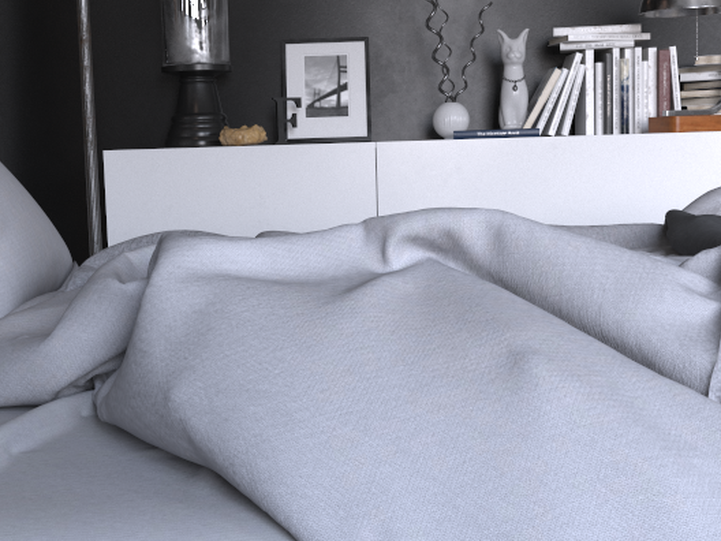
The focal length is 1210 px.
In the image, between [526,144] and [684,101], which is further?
[684,101]

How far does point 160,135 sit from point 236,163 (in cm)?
75

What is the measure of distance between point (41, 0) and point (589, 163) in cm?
220

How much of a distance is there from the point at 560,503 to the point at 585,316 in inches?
10.9

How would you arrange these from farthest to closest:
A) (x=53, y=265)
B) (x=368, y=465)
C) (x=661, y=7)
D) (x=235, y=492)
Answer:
(x=661, y=7) → (x=53, y=265) → (x=235, y=492) → (x=368, y=465)

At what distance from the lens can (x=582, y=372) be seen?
41.7 inches

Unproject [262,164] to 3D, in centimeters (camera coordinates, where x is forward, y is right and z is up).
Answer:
(410, -33, 36)

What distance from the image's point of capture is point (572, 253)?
1.23 metres

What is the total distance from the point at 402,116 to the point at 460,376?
3.73 meters

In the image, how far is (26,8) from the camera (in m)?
4.68

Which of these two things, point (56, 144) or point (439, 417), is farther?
point (56, 144)

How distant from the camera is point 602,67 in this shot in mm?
4387

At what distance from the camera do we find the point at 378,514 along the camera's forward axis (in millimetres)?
964

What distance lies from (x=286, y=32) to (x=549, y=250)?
360 centimetres

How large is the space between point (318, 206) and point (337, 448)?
3.13 m

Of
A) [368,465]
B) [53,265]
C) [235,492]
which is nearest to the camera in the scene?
[368,465]

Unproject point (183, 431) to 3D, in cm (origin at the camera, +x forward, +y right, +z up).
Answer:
(108, -16, -14)

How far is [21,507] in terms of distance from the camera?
1053 millimetres

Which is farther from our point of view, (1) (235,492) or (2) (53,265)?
(2) (53,265)

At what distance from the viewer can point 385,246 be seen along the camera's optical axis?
52.6 inches

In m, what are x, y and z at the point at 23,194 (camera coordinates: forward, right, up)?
(2.19, -0.61, 0.14)

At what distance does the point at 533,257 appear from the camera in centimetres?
125

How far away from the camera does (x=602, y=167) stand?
162 inches
